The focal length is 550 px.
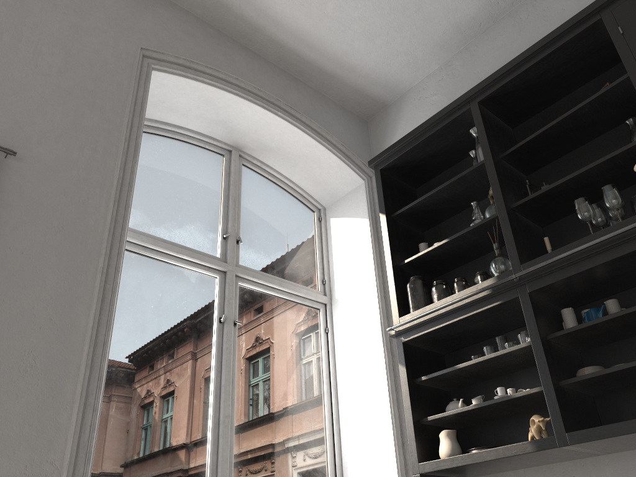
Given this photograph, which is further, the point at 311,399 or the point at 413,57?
the point at 413,57

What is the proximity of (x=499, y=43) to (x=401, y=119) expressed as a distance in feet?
3.00

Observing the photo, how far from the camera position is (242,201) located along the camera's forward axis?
4.05 m

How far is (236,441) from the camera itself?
126 inches

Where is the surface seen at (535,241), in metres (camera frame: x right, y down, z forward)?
(1.17, -0.01, 2.96)

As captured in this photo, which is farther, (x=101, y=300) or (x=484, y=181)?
(x=484, y=181)

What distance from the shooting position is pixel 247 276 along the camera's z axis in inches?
146

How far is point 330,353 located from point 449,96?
2070mm

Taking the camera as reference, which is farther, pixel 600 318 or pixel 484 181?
pixel 484 181

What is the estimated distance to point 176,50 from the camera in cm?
349

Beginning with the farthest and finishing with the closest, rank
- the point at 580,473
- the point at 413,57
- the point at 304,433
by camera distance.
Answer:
the point at 413,57 → the point at 304,433 → the point at 580,473

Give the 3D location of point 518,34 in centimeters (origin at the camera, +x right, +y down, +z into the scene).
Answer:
(136, -142, 373)

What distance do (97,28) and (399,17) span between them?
6.55 feet

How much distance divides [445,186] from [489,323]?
88 cm

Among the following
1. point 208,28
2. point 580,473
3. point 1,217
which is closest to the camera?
point 1,217

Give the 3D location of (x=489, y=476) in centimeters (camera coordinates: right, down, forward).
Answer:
(91, 124, 293)

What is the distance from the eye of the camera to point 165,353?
3.12 meters

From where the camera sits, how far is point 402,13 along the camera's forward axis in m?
3.84

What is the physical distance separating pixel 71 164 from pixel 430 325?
6.63ft

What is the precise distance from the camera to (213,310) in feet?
11.4

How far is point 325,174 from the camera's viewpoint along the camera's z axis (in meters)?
4.34

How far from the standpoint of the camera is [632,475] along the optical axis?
7.97 feet

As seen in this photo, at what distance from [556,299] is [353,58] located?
2385 mm
